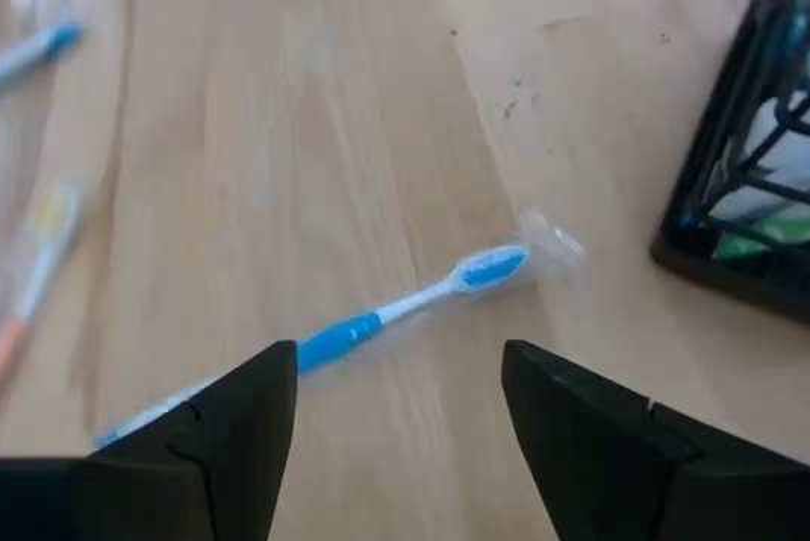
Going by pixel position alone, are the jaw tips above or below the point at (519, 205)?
below
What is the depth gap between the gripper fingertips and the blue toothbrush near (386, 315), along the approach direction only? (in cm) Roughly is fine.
9 centimetres
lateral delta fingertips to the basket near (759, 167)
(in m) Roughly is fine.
right 0.11 metres
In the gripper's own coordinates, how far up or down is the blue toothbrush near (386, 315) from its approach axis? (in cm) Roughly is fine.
down 3 centimetres
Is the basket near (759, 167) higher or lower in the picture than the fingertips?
higher
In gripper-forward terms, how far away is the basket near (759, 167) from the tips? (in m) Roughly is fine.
0.05 metres
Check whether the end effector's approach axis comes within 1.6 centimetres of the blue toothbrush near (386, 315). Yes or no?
no
